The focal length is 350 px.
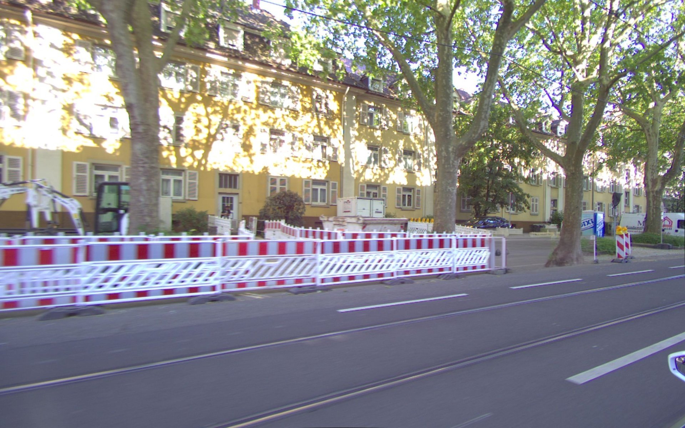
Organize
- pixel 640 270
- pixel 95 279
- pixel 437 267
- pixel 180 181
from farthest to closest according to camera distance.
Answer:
pixel 180 181 > pixel 640 270 > pixel 437 267 > pixel 95 279

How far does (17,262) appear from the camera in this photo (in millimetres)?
5134

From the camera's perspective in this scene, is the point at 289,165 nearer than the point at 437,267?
No

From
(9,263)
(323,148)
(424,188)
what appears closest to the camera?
(9,263)

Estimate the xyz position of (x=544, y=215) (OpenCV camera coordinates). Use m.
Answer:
(21.73, -0.14, 38.19)

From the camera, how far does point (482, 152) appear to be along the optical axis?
30.8 m

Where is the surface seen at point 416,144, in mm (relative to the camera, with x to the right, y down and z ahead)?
(5889, -5724, 28961)

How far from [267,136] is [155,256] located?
56.1 ft

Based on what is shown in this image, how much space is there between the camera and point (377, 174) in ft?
88.6

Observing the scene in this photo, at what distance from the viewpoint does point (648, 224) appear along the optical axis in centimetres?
2488

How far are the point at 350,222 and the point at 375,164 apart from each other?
50.6 ft

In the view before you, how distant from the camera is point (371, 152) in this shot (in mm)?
26878

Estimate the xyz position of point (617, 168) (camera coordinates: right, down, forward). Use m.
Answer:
(36.11, -6.14, 46.52)

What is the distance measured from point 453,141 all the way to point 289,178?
11963 mm

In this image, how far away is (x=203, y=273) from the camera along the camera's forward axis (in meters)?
7.53

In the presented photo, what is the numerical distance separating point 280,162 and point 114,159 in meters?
8.95

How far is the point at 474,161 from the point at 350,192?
12568 millimetres

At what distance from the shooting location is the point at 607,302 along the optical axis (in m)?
6.52

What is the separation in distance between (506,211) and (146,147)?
33.7 m

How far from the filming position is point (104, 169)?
1793cm

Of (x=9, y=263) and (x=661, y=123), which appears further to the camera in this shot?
(x=661, y=123)

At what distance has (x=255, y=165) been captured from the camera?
71.2 ft
